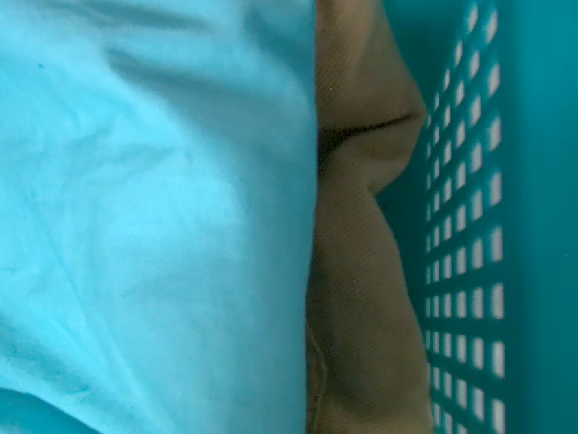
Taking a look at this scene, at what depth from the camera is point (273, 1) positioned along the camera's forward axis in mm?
96

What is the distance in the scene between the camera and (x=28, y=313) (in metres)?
0.133

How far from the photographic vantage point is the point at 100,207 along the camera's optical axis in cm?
10.0

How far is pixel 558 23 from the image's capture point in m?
0.077

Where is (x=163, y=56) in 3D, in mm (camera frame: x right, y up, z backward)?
(-27, 31, -94)

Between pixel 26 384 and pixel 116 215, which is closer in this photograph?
pixel 116 215

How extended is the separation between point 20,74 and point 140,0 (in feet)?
0.139

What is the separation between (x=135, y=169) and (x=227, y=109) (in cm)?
2.4

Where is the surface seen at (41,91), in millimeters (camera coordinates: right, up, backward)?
(-64, 30, -112)

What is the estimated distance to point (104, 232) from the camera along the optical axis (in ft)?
0.321

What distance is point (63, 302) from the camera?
122 mm

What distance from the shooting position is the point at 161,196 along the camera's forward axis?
0.091m

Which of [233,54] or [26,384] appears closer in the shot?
[233,54]

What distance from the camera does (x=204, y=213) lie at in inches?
3.41

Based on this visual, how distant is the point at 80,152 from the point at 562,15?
9.8 centimetres

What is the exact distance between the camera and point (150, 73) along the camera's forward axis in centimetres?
9.4

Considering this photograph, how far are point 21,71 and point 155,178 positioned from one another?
5.5 cm

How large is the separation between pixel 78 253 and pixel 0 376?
73 millimetres

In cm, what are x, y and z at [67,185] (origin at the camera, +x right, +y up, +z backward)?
(-5.6, 0.7, -10.7)
